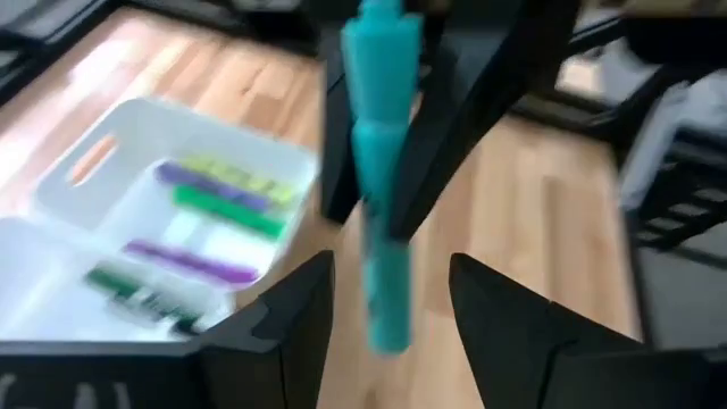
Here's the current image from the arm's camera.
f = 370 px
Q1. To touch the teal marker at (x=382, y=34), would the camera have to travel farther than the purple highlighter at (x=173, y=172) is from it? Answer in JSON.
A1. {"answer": "no"}

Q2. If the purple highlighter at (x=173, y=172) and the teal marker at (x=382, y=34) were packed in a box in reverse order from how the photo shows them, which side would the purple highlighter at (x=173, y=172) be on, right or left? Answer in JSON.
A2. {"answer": "right"}

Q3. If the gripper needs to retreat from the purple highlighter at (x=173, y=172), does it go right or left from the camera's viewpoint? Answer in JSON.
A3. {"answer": "right"}

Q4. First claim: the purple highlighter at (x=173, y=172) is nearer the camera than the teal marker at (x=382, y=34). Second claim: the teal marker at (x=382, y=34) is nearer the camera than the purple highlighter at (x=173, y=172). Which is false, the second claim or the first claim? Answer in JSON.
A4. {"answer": "the first claim"}

